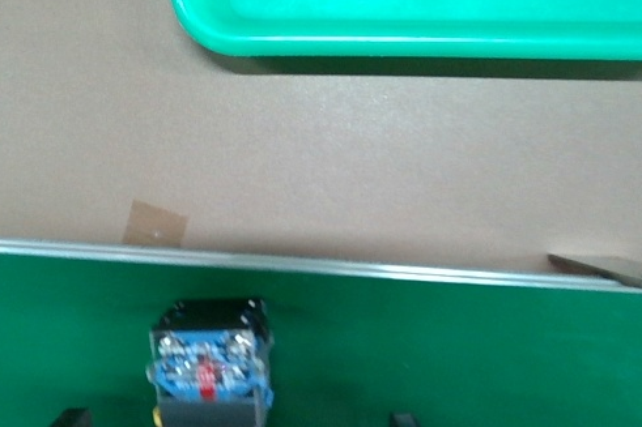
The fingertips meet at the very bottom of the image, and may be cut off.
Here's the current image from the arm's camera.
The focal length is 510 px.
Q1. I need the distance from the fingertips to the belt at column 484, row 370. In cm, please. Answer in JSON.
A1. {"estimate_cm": 8.4}

